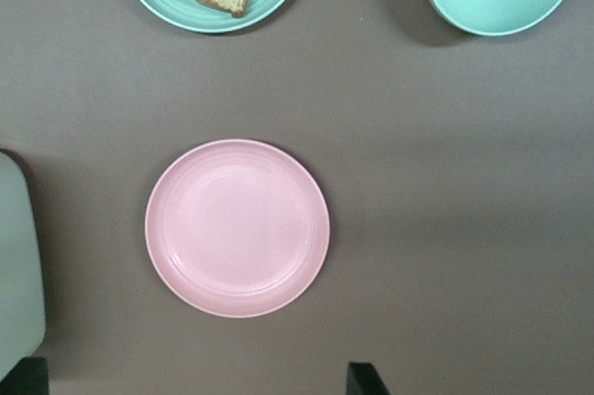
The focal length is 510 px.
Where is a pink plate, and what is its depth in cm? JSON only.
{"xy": [235, 219], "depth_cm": 56.3}
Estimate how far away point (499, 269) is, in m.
0.552
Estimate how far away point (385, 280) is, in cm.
56.5
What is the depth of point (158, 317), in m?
0.594
